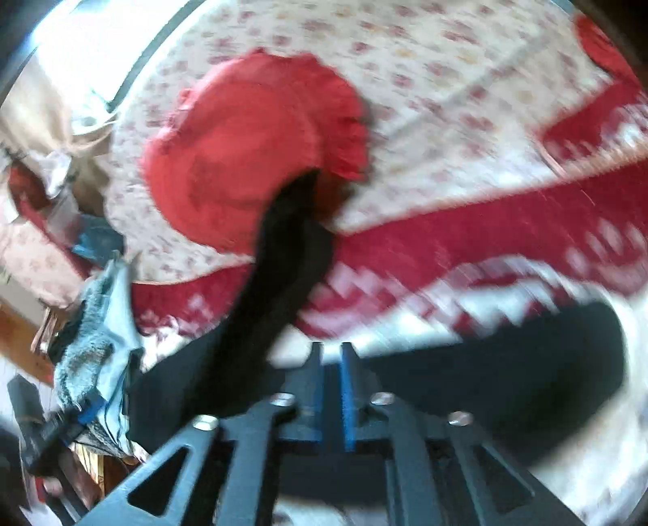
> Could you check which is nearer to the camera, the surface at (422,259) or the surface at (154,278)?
the surface at (422,259)
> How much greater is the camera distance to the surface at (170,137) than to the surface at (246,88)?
5 cm
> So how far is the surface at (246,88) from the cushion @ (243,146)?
8 cm
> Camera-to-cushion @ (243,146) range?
29 cm
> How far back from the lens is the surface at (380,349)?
18 cm
